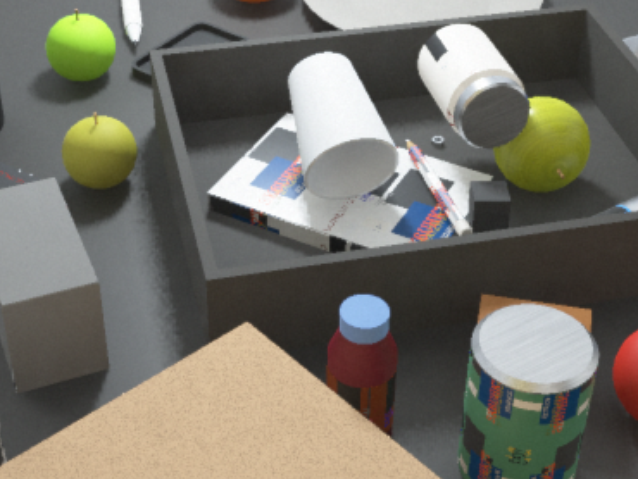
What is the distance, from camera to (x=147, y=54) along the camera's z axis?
1171 mm

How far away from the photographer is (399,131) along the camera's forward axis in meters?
1.09

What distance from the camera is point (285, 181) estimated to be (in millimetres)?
1005

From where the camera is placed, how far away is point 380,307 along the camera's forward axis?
0.76 meters

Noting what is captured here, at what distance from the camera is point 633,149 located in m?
1.07

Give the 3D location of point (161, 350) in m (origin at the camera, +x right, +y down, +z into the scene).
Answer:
(-0.110, 0.078, 0.882)

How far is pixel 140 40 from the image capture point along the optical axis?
121.1cm

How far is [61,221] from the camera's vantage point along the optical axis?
865 millimetres

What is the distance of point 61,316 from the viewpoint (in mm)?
822

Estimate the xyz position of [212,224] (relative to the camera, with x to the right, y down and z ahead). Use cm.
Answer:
(-8.3, -1.2, 98.7)

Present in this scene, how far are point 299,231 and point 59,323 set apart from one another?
0.718ft

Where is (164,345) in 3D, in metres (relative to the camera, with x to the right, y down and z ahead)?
(-0.109, 0.075, 0.886)

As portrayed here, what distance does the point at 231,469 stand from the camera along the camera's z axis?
0.70m
